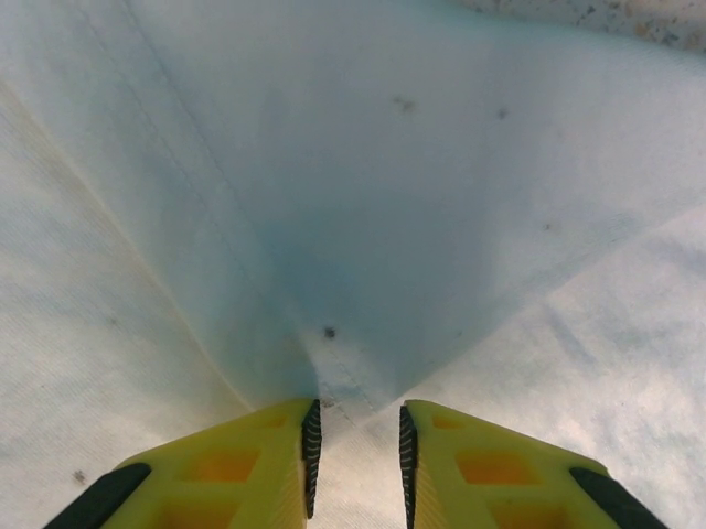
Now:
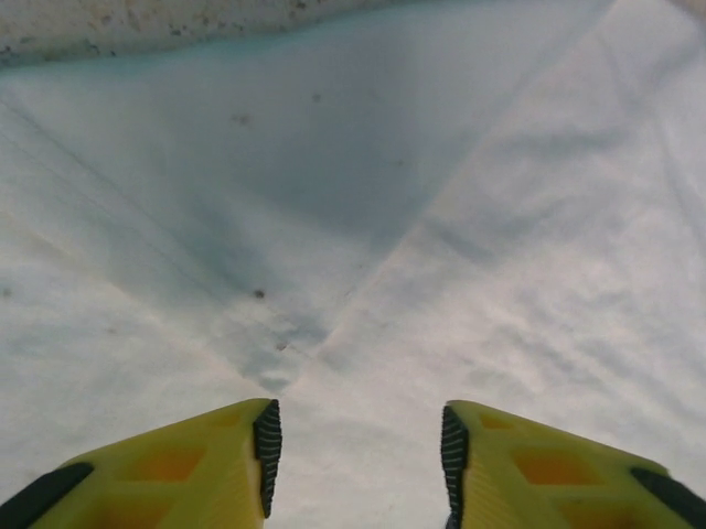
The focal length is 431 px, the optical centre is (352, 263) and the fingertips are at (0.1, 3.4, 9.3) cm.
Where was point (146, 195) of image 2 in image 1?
[239, 160]
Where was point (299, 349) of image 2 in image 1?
[347, 413]
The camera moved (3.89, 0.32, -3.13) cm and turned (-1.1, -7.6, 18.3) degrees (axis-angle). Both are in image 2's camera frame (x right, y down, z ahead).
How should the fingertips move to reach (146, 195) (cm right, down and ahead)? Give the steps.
In image 1: (239, 160)
Lens distortion: small
Corrected for the turn = (239, 160) rotated by (1.1, 7.6, -18.3) degrees = (270, 185)
Disparity in x = 270 − 146 = 124 px
Pixels from centre = 270 − 352 = -82 px
Depth = (focal length × move right − pixels from centre × move ahead) ÷ disparity = (431 × 3.89 − (-82) × (-3.13)) ÷ 124 = (1676.59 − 256.66) ÷ 124 = 1419.93 ÷ 124 = 11.5 cm
Right of the camera = (x − centre x) × depth ÷ focal length = (146 − 352) × 11.5 ÷ 431 = -5.5 cm
Down from the camera = (y − centre y) × depth ÷ focal length = (195 − 263) × 11.5 ÷ 431 = -1.8 cm
From the fingertips = (right, down, depth) − fingertips = (-5.5, -1.8, 11.5) − (0.1, 3.4, 9.3) = (-5.6, -5.2, 2.2) cm
Between the fingers? no
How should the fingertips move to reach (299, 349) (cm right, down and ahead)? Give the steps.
In image 1: (347, 413)
Lens distortion: small
Corrected for the turn = (347, 413) rotated by (1.1, 7.6, -18.3) degrees = (450, 391)
Disparity in x = 450 − 299 = 151 px
Pixels from centre = 450 − 352 = 98 px
Depth = (focal length × move right − pixels from centre × move ahead) ÷ disparity = (431 × 3.89 − 98 × (-3.13)) ÷ 151 = (1676.59 − (-306.74)) ÷ 151 = 1983.33 ÷ 151 = 13.1 cm
Right of the camera = (x − centre x) × depth ÷ focal length = (299 − 352) × 13.1 ÷ 431 = -1.6 cm
Down from the camera = (y − centre y) × depth ÷ focal length = (349 − 263) × 13.1 ÷ 431 = 2.6 cm
From the fingertips = (right, down, depth) − fingertips = (-1.6, 2.6, 13.1) − (0.1, 3.4, 9.3) = (-1.7, -0.8, 3.8) cm
Between the fingers? no
